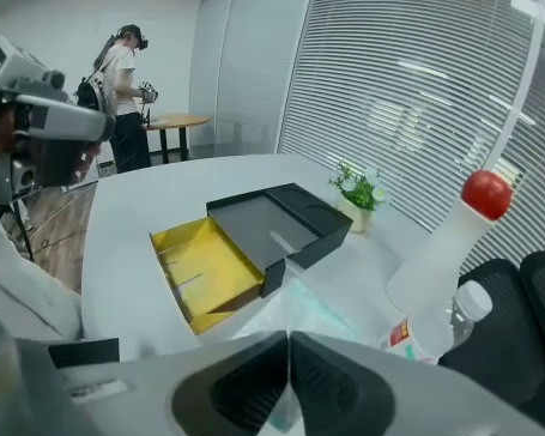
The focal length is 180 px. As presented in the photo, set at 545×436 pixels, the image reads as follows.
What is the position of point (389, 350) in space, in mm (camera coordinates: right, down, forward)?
(153, 172, 171)

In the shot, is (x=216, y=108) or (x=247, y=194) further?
(x=216, y=108)

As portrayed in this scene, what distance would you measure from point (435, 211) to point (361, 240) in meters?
0.445

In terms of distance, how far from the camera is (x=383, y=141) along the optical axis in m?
0.703

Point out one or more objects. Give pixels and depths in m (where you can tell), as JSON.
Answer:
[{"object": "packet", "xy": [308, 312]}, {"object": "drawer", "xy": [201, 268], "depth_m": 0.312}, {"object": "person", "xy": [121, 82]}]

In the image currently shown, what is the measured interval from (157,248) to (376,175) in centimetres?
52.2

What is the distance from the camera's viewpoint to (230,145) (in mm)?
1832

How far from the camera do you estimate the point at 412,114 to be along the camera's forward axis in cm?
57.2

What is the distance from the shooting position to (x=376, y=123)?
2.317ft

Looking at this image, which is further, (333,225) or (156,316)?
(333,225)

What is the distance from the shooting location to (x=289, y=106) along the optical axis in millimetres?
1089

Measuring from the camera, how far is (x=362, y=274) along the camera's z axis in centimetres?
35.7

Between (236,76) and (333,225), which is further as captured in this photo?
(236,76)

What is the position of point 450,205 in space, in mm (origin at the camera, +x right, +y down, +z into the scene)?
(693, -72, 523)

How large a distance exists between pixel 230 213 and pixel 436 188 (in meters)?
0.769

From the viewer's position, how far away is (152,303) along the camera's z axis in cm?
24.5

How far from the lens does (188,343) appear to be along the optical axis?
208 mm

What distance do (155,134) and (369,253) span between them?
11.286ft
